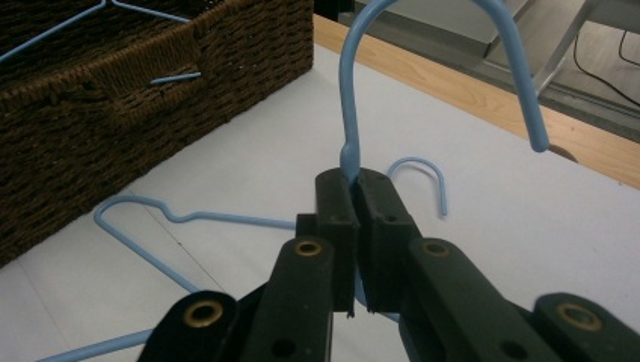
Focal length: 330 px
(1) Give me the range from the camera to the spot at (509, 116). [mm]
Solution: 383
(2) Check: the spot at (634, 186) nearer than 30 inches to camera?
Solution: Yes.
